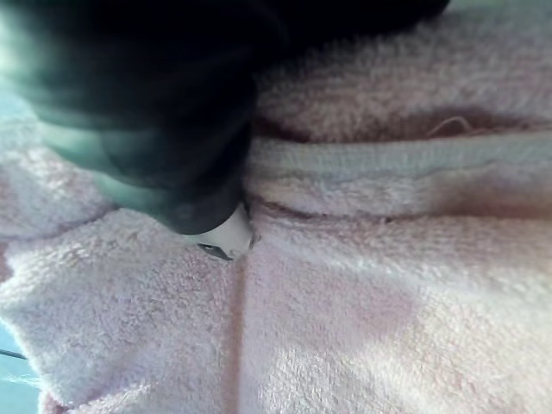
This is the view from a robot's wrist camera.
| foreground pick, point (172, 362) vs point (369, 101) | Point (369, 101) |
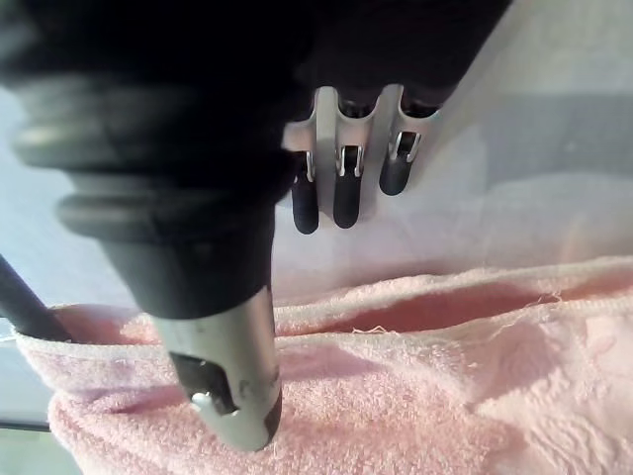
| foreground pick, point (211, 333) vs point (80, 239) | Point (211, 333) |
